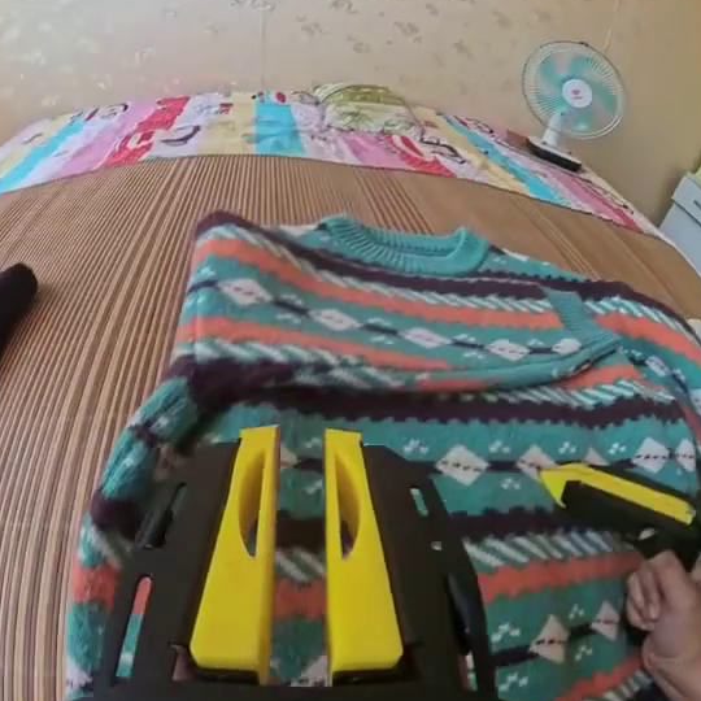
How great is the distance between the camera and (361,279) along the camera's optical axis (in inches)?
18.22

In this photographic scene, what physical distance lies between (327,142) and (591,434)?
1.00m

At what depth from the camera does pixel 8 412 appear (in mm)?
264

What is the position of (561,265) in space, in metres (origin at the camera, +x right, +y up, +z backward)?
(0.409, 0.182, -0.661)

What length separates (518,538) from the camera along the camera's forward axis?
25.5 centimetres

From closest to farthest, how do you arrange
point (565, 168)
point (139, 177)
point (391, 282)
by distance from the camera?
point (391, 282)
point (139, 177)
point (565, 168)

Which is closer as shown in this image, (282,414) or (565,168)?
(282,414)

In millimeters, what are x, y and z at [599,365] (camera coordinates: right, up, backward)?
(312, -2, -409)

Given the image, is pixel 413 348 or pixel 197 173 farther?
pixel 197 173

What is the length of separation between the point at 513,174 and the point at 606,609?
120.4 centimetres

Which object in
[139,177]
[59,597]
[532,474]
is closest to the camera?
[59,597]

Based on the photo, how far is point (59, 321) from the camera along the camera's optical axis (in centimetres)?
35.9

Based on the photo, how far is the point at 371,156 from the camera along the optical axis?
3.160 ft

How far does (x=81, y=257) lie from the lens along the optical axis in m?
0.46

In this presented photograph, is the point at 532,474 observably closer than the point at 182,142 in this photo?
Yes

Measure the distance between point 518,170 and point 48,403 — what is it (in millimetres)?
1385

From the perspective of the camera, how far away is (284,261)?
1.396 ft

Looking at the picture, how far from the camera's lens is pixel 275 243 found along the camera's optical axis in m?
0.44

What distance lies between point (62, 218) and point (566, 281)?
872 mm

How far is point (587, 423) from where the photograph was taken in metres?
0.36

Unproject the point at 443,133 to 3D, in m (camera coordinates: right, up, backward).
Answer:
(0.363, 0.844, -1.294)

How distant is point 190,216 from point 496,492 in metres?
0.59
